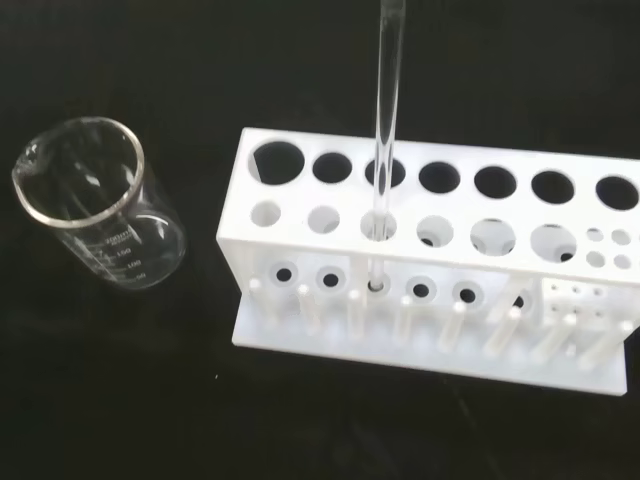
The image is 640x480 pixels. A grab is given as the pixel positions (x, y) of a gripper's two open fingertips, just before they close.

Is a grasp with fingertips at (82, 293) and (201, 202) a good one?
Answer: No

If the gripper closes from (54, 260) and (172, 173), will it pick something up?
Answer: Yes

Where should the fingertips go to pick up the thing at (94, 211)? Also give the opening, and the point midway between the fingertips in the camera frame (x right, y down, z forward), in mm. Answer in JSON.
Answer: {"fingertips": [[28, 240], [166, 155]], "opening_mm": 88, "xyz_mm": [-127, -25, 349]}

